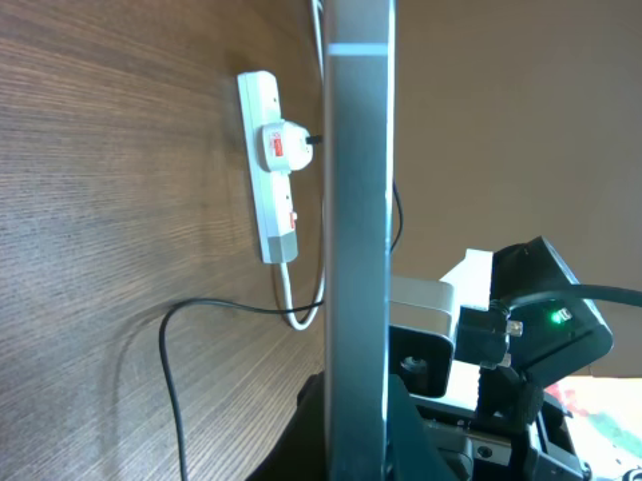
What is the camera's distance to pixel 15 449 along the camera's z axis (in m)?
0.221

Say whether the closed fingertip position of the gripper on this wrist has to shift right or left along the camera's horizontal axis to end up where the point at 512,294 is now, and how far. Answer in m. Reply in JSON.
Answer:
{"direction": "right", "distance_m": 0.088}

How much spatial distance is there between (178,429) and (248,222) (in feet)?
0.668

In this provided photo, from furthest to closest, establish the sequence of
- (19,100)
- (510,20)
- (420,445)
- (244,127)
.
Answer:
(510,20) → (244,127) → (19,100) → (420,445)

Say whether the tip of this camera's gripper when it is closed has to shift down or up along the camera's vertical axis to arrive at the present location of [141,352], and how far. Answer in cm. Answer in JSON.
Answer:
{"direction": "down", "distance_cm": 4.1}

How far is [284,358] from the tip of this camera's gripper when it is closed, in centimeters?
43.2

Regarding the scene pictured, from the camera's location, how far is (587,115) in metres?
0.694

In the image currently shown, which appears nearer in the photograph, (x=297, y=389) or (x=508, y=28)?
(x=297, y=389)

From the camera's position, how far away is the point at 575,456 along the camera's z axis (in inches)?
9.13

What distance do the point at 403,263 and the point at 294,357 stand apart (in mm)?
354

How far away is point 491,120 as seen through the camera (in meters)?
0.738

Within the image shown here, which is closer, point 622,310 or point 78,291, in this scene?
point 78,291

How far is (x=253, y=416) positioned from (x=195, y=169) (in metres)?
0.245

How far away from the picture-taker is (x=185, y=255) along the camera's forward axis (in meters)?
0.353

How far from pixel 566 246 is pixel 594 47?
33.9 centimetres

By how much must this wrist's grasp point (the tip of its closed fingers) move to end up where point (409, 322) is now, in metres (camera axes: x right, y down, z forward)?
(0.021, -0.007, 0.043)

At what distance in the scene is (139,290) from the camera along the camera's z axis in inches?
11.98

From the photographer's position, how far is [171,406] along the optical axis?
0.324 m

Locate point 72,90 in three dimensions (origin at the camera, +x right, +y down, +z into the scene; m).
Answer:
(-0.143, -0.087, 0.265)

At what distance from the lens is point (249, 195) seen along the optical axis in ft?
1.499

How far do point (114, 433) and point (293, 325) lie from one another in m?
0.275

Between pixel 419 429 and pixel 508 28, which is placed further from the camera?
pixel 508 28

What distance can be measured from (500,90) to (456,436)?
702mm

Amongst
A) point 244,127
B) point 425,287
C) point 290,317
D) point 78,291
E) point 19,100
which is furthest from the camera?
point 290,317

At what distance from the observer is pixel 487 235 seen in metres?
0.776

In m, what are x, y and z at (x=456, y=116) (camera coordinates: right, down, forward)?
(0.242, -0.220, 0.753)

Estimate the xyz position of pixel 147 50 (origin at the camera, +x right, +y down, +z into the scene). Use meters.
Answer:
(-0.126, -0.139, 0.329)
